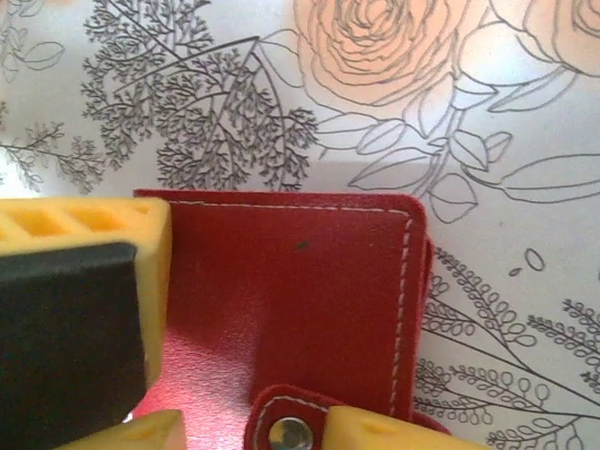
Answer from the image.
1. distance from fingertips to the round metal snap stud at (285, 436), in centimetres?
1.0 centimetres.
